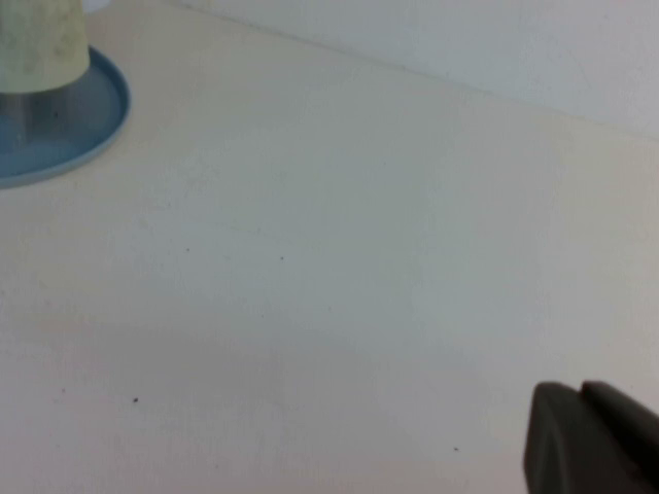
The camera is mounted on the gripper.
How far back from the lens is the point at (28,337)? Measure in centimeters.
roughly 26.4 cm
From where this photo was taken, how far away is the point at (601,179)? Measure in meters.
roughly 0.480 m
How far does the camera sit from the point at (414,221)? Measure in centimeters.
roughly 38.7 cm
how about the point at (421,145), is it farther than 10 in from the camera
yes
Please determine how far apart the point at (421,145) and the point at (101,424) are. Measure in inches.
roughly 11.9 in
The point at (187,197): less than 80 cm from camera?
yes
